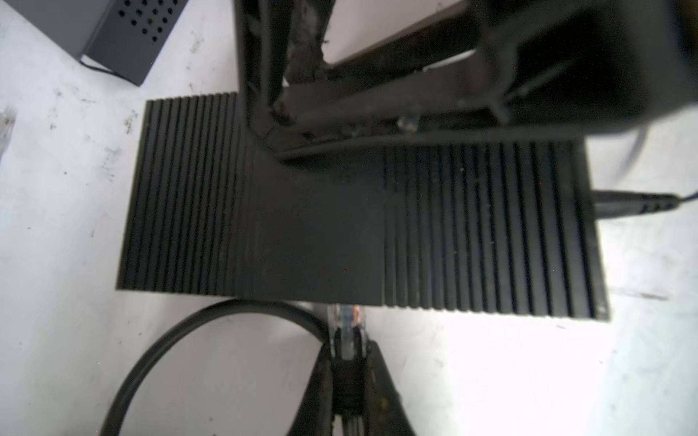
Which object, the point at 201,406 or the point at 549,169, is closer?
the point at 549,169

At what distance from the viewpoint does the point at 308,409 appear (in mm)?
64

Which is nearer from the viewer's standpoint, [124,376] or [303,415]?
[303,415]

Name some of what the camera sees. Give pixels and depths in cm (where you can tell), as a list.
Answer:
- black cable (233,307)
- plug (345,324): 8.2 cm

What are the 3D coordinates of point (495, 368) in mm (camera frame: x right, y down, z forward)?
(52, 51, 86)

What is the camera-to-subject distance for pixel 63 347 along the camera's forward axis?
0.125 metres

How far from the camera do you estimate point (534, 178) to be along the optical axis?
0.222 ft

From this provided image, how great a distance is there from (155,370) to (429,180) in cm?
14.3

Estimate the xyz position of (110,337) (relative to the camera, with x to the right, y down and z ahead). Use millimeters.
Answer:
(-116, 57, 119)

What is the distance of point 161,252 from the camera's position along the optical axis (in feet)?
0.269

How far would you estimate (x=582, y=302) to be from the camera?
61 millimetres

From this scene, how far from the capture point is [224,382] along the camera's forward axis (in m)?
0.106

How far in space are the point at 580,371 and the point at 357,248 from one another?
0.085m

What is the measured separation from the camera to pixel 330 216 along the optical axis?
0.239 ft

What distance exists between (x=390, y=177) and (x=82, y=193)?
0.535 feet

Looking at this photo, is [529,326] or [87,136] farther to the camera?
[87,136]

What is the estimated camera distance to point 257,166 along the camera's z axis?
0.260ft
